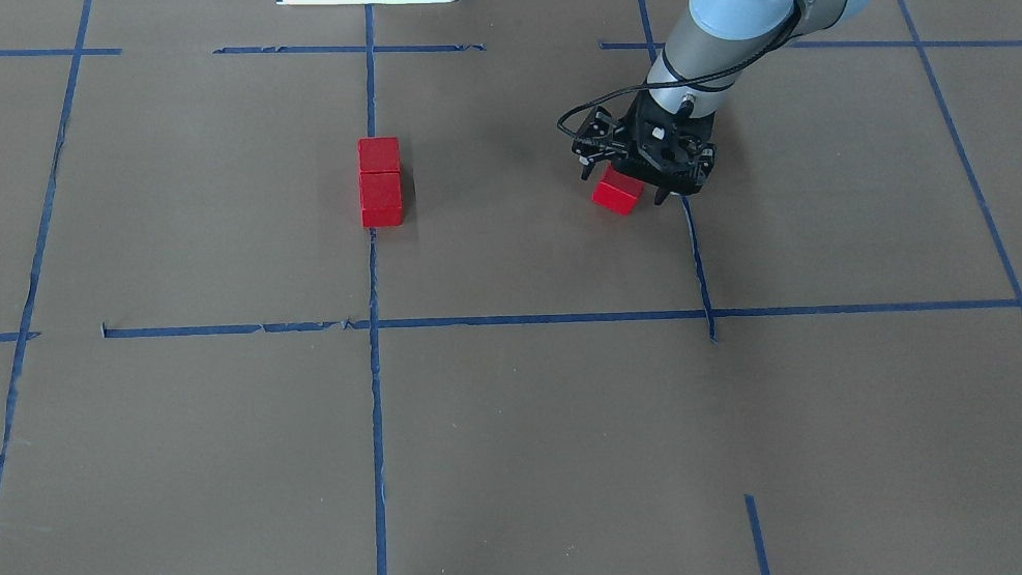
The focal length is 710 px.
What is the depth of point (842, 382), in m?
0.828
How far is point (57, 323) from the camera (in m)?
0.819
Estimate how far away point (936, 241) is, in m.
0.913
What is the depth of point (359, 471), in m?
0.767
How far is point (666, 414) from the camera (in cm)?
80.8
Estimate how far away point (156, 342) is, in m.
0.813
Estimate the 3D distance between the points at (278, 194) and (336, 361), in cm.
22.6
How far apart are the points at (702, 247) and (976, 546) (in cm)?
41.9
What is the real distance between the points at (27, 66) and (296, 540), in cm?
71.3
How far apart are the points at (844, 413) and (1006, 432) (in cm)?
18.6
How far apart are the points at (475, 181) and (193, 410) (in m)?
0.435
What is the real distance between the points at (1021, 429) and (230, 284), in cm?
92.6
